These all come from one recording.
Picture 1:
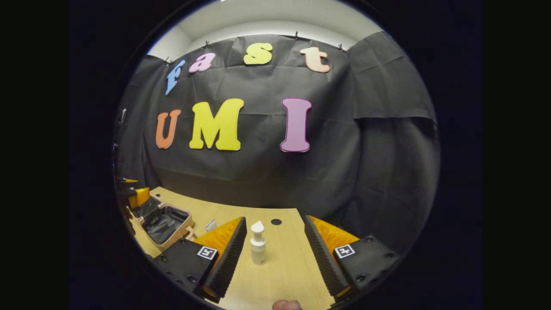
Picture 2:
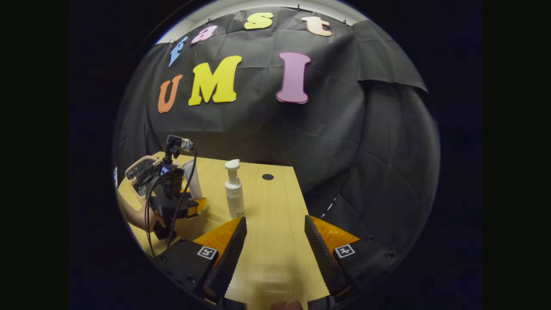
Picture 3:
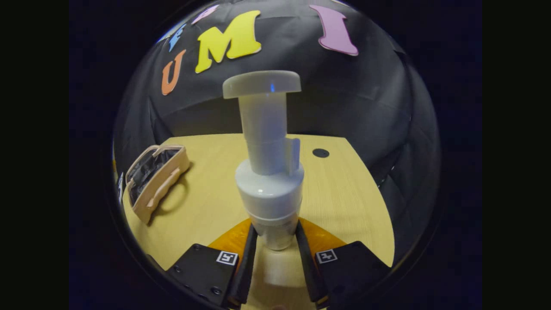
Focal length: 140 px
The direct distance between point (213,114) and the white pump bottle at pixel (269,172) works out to 68.7 cm.
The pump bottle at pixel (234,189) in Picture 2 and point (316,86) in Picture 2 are 70.2 cm apart.
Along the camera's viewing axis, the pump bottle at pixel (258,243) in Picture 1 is 34.1 cm out.
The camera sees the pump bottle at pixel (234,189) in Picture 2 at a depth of 35.3 cm.
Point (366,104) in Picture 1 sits 65.7 cm from the camera.
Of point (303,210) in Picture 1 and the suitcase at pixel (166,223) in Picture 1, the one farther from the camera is point (303,210) in Picture 1.
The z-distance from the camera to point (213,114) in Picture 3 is 61.8 cm.
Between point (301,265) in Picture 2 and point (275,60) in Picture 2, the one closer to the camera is point (301,265) in Picture 2.
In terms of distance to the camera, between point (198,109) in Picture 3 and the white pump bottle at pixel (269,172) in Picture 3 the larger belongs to point (198,109) in Picture 3.
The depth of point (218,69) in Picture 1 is 62.6 cm.
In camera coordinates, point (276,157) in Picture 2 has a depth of 82.3 cm.
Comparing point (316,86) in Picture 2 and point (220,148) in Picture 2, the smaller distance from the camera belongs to point (316,86) in Picture 2.
